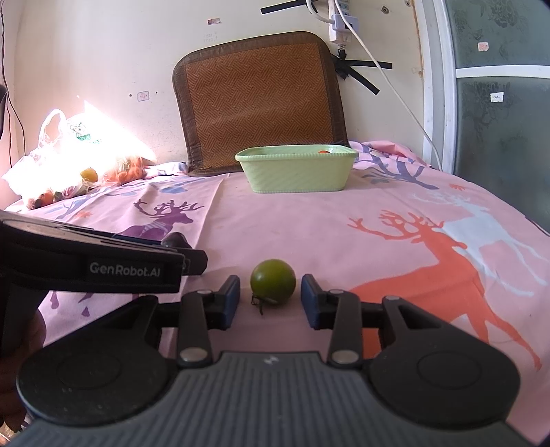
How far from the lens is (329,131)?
0.578 metres

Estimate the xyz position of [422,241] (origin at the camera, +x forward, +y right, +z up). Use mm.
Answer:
(206, 140, -18)

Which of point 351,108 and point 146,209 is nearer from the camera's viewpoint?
point 146,209

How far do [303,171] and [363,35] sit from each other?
48.8 cm

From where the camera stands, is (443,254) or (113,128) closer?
(443,254)

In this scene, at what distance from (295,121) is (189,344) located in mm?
579

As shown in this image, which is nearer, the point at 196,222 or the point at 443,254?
the point at 443,254

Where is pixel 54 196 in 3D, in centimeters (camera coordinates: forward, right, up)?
(44.0, -50.2, 5.9)

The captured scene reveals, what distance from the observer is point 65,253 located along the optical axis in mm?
65

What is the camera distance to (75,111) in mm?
539

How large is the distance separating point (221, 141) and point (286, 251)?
0.456 meters

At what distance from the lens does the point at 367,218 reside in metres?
0.255

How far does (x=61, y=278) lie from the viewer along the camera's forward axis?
63 mm

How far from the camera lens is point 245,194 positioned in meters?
0.358

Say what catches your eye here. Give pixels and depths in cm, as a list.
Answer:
- green fruit (273, 281): 13.7 cm

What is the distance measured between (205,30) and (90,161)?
17.24 inches

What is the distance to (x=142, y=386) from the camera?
0.042m

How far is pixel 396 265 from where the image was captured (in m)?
0.180
